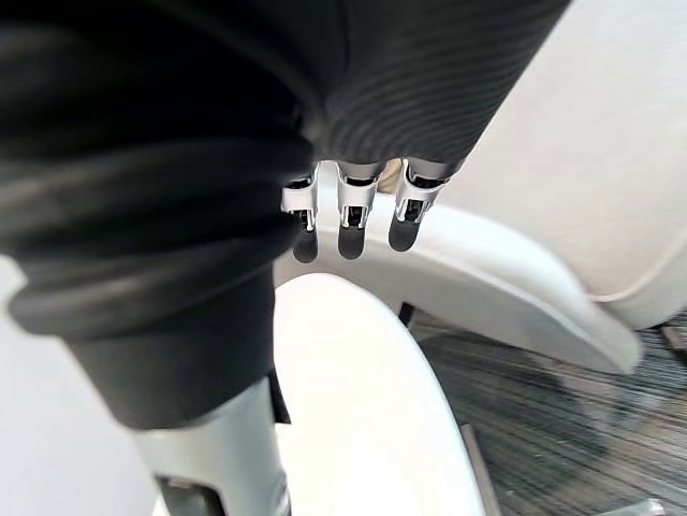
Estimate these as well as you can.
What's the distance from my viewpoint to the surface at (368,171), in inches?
The z-distance from the camera to the surface at (368,171) is 3.9 inches.

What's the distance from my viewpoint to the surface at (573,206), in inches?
The z-distance from the camera to the surface at (573,206) is 12.4 inches.

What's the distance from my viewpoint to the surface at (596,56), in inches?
The z-distance from the camera to the surface at (596,56) is 13.3 inches.

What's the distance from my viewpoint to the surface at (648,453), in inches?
The z-distance from the camera to the surface at (648,453) is 18.1 inches.

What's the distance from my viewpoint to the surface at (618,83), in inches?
The z-distance from the camera to the surface at (618,83) is 12.2 inches.

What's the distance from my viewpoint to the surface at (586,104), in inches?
The z-distance from the camera to the surface at (586,104) is 13.0 inches.

